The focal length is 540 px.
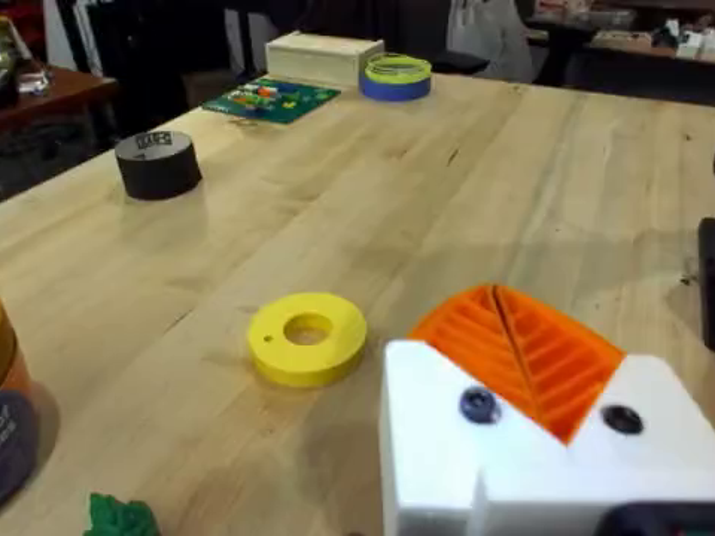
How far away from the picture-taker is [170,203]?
0.606 meters

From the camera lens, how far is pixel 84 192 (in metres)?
0.634

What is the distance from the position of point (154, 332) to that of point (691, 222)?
527mm

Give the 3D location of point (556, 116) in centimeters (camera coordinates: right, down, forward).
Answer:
(29.5, -22.4, 80.6)

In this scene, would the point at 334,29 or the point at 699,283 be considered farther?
the point at 334,29

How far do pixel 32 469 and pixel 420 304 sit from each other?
0.966 ft

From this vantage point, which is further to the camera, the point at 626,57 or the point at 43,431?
the point at 626,57

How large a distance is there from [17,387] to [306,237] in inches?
11.64

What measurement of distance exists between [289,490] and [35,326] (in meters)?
0.266

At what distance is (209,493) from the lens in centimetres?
31.6

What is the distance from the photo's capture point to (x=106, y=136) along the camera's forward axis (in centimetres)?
292.4

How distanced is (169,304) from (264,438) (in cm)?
17.0

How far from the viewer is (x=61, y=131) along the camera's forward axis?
339.2 centimetres

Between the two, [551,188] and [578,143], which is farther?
[578,143]

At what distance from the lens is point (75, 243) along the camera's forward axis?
0.543m

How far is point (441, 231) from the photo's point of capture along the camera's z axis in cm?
54.8

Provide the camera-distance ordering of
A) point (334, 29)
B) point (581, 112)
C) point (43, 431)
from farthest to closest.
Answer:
point (334, 29) > point (581, 112) > point (43, 431)

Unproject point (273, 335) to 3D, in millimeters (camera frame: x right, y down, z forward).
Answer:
(-62, 50, 403)

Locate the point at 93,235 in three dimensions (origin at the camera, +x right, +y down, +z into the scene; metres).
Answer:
(-0.268, -0.032, 0.553)

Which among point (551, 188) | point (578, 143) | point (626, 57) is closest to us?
point (551, 188)

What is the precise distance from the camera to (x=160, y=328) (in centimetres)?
43.7

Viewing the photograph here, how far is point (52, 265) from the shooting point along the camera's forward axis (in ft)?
1.678

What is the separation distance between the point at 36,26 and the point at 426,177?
3.112 m
